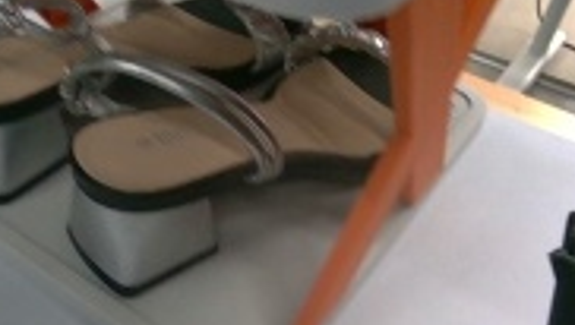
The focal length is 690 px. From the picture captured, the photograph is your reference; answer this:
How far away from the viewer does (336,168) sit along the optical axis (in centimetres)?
32.7

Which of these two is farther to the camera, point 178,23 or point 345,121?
point 178,23

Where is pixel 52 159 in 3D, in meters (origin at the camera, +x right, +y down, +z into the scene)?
(-0.111, -0.002, 0.314)

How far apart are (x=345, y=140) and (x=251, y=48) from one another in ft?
0.311

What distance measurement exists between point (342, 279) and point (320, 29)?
177 millimetres

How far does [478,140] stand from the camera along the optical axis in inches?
15.72

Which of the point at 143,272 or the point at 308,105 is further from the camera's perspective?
the point at 308,105

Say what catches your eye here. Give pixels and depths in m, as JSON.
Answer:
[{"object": "bottom shelf", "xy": [4, 219], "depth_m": 0.292}]

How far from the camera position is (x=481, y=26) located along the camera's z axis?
0.263m

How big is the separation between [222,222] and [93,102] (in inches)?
3.15

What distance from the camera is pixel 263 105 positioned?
338 mm

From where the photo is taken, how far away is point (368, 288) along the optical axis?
1.002 ft

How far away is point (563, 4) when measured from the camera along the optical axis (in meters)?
1.689

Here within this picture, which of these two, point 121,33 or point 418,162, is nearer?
point 418,162

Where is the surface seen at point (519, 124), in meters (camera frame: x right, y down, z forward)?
(0.132, -0.021, 0.417)

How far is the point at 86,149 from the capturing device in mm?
256

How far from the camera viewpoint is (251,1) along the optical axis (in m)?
0.149

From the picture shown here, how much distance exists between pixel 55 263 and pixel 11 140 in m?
0.058
